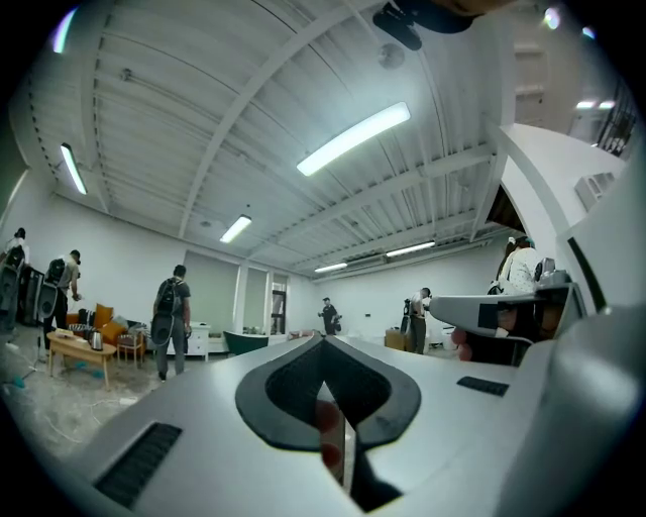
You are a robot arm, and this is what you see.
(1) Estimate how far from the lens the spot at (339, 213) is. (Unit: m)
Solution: About 2.39 m.
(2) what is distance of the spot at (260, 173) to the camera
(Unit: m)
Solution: About 1.79 m.
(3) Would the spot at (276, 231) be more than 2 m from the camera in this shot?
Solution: Yes.
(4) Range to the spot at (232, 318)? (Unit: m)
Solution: About 3.76 m.
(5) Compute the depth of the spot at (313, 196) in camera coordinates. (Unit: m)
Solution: About 2.29 m.
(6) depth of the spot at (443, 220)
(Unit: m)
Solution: About 2.68 m.
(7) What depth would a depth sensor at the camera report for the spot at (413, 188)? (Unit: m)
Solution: About 2.04 m.
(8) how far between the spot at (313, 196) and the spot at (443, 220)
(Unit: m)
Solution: About 2.75 m.
